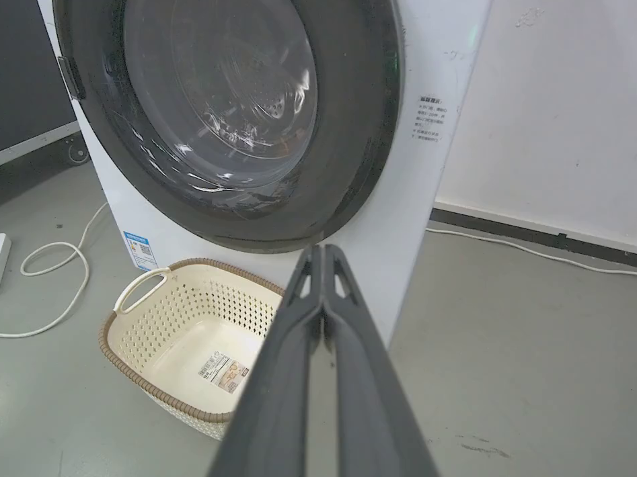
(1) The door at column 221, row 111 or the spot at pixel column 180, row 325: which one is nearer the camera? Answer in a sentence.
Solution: The closer one is the door at column 221, row 111.
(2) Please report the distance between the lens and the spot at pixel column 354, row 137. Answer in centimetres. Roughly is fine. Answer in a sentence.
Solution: That's 37 centimetres.
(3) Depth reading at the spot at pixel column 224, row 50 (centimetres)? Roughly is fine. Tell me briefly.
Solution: About 44 centimetres.
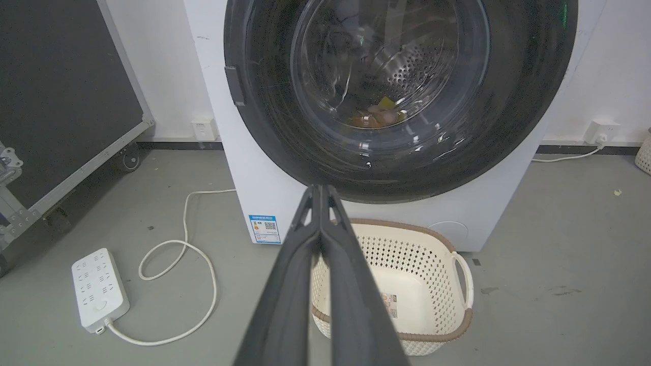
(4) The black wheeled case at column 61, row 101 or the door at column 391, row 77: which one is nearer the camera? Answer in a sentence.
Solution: The closer one is the door.
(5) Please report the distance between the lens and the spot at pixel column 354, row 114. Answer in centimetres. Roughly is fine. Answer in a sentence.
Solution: That's 49 centimetres.
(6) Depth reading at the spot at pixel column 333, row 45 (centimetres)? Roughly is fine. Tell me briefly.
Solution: About 41 centimetres.
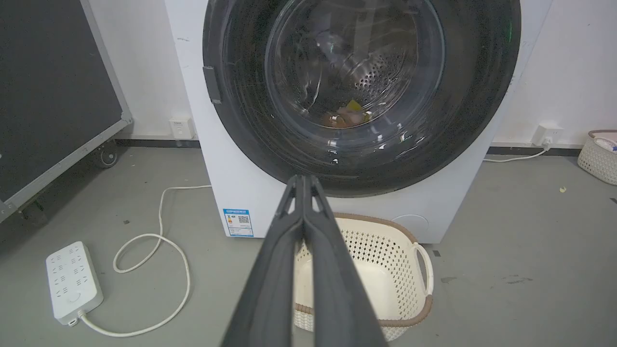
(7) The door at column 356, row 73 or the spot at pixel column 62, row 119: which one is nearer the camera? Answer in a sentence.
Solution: The closer one is the door at column 356, row 73.
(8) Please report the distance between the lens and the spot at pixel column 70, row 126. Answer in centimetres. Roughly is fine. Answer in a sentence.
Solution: That's 81 centimetres.
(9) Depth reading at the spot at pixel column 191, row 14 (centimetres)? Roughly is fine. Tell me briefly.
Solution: About 37 centimetres.
